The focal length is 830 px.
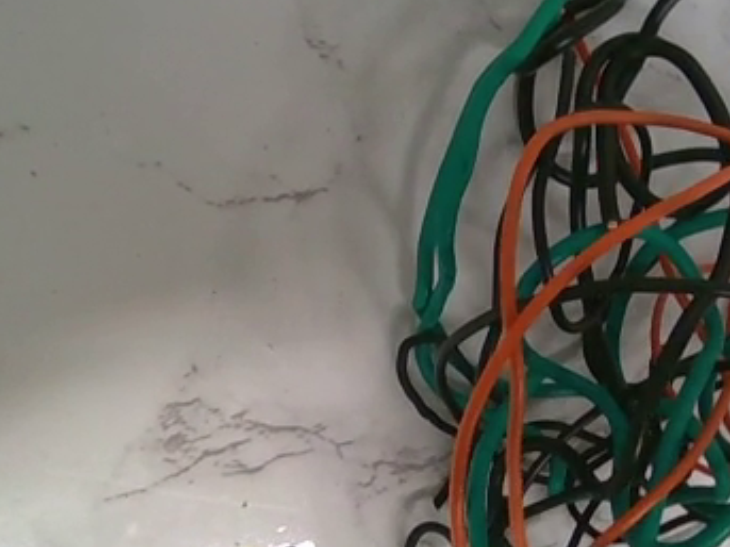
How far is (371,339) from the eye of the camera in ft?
0.456

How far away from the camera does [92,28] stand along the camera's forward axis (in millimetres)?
115

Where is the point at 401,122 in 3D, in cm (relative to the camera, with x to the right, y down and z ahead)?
(0.6, -2.4, 13.7)

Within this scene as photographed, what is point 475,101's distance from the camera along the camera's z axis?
132mm

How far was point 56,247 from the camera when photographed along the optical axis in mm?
115

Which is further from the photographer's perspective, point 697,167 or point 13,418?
point 697,167

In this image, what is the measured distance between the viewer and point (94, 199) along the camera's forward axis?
0.384 feet

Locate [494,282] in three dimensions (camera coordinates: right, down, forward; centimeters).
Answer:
(2.3, 0.2, 14.4)

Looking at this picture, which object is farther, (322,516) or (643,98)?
(643,98)

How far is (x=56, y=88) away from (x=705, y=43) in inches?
4.85

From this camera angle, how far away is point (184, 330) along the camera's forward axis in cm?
12.4

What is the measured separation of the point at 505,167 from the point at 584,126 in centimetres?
1.5

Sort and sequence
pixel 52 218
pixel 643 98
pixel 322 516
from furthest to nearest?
pixel 643 98 > pixel 322 516 > pixel 52 218

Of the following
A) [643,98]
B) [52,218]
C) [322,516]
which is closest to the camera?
[52,218]

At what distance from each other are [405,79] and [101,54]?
0.047m

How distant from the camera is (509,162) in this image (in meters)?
0.148

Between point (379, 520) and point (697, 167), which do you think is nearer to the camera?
point (379, 520)

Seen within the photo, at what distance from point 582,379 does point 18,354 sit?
9.0 cm

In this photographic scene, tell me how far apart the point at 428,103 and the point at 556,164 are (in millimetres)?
27

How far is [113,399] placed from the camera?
0.397 ft

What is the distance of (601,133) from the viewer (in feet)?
0.461

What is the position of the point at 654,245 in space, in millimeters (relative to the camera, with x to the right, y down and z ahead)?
(49, -5, 138)

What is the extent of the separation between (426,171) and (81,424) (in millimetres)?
67
